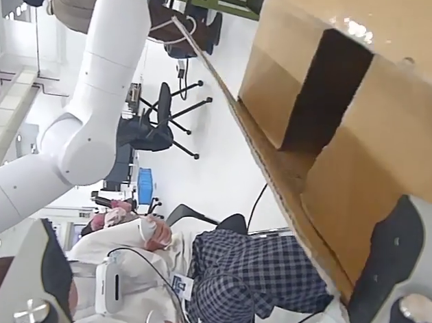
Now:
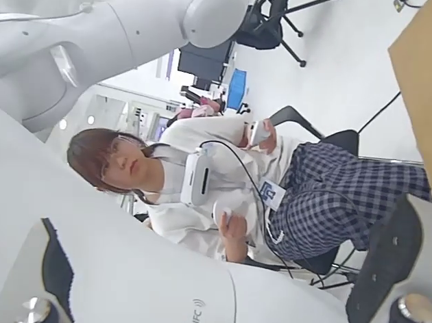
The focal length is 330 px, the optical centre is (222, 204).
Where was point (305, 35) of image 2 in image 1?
[193, 133]
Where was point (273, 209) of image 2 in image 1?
[186, 299]
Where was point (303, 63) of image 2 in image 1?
[196, 156]
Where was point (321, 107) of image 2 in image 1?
[222, 190]
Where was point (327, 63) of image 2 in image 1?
[216, 153]
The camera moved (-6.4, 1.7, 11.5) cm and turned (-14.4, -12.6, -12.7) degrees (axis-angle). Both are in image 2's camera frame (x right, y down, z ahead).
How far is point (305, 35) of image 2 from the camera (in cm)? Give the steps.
Match in image 1: (193, 133)
Lens distortion: too large to triangulate
Depth by eye ≈ 274.3 cm
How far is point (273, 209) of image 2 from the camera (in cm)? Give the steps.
Match in image 1: (186, 299)
Lens distortion: small
With the camera's turn undone = (186, 299) rotated by (14.4, 12.6, 12.7) degrees = (248, 212)
Disparity in x = 248 − 273 = -25 px
Pixels from centre = 248 − 222 = 26 px
Depth = (focal length × move right − pixels from centre × move ahead) / disparity = (330 × (-6.4) − 26 × 11.5) / (-25) = (-2112 − 299) / (-25) = -2411 / (-25) = 96.4 cm
